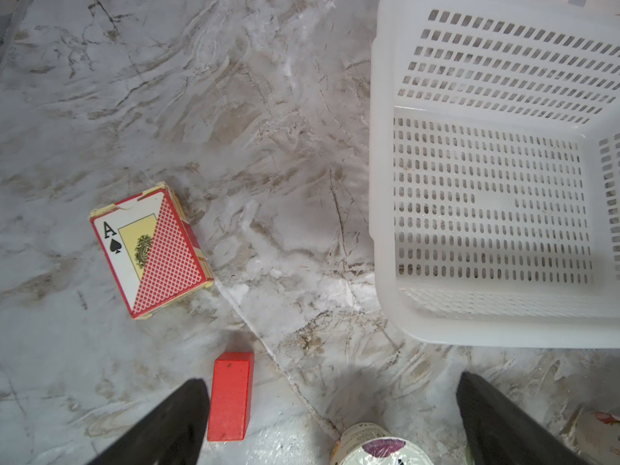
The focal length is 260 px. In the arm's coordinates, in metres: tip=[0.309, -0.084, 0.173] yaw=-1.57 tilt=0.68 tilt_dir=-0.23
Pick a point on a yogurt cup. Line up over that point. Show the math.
Yogurt cup: pixel (365, 446)
Spot straight below the gripper: (305, 330)
Error right in the image ≈ 0.041 m
Error up in the image ≈ -0.071 m
Image right, in the arm's axes = (cos(yaw), sin(yaw)) = (cos(-1.57), sin(-1.57)) = (0.001, -1.000)
Image up, in the arm's axes = (-sin(yaw), cos(yaw)) = (1.000, 0.001)
Move = error right × image right + error up × image up = 0.041 × (0.001, -1.000) + (-0.071) × (1.000, 0.001) = (-0.071, -0.041) m
Target = tip + move = (0.309, -0.084) + (-0.071, -0.041) = (0.238, -0.125) m
Distance to move = √((-0.071)² + (-0.041)²) = 0.082 m
Lined up before moving (within 0.02 m)? 0.082 ≥ 0.02, so no
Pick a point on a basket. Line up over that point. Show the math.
Basket: pixel (540, 133)
Spot straight below the gripper: (305, 330)
Error right in the image ≈ 0.281 m
Error up in the image ≈ 0.211 m
Image right, in the arm's axes = (cos(yaw), sin(yaw)) = (cos(-1.57), sin(-1.57)) = (0.001, -1.000)
Image up, in the arm's axes = (-sin(yaw), cos(yaw)) = (1.000, 0.001)
Move = error right × image right + error up × image up = 0.281 × (0.001, -1.000) + 0.211 × (1.000, 0.001) = (0.211, -0.281) m
Target = tip + move = (0.309, -0.084) + (0.211, -0.281) = (0.520, -0.365) m
Distance to move = √(0.211² + (-0.281)²) = 0.351 m
Lined up before moving (within 0.02 m)? 0.351 ≥ 0.02, so no
